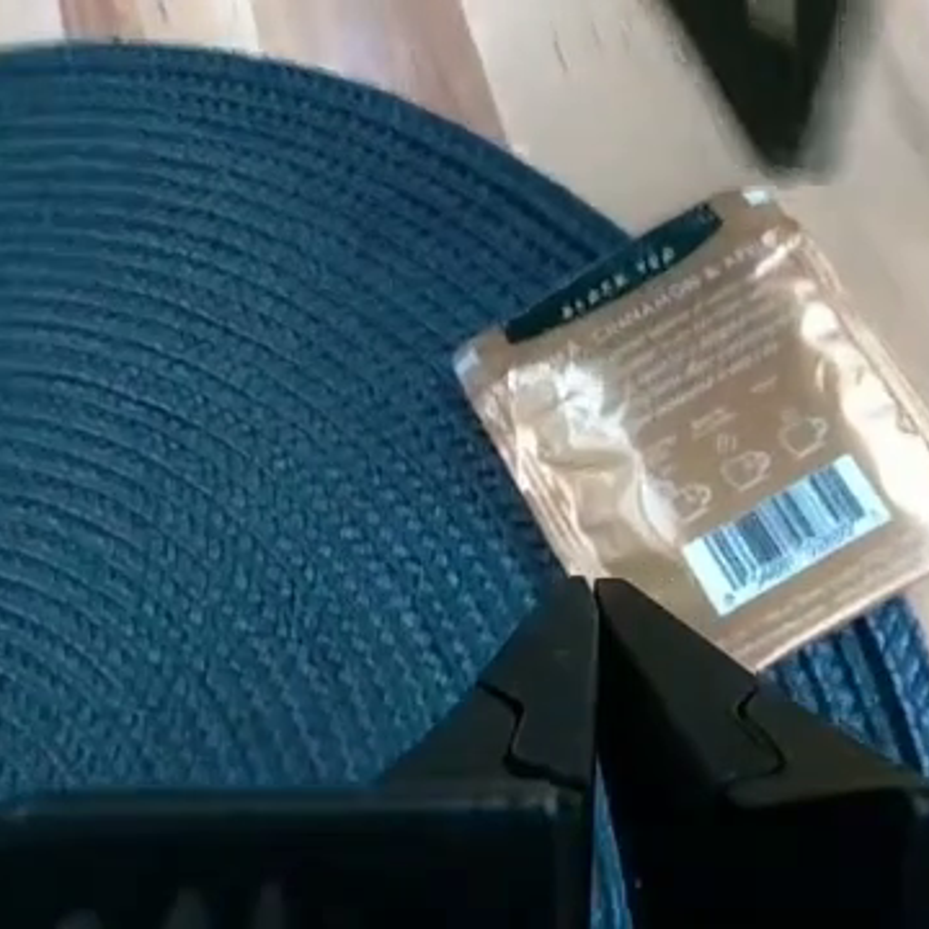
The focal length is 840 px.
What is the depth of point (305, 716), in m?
0.143
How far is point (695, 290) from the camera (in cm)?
14.9
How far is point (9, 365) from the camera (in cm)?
16.8
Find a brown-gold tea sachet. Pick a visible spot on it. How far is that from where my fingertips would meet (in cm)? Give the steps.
Where the fingertips would meet: pixel (604, 609), depth ≈ 10.9 cm
Brown-gold tea sachet: pixel (747, 478), depth ≈ 13.9 cm
Forward = object depth - fingertip depth = 13.9 - 10.9 = 3.0 cm
Right of the fingertips ≈ 2.7 cm
Down from the fingertips ≈ -1.7 cm
Straight-line distance = √(forward² + right² + down²) = √(3.0² + 2.7² + (-1.7)²) = 4.4 cm
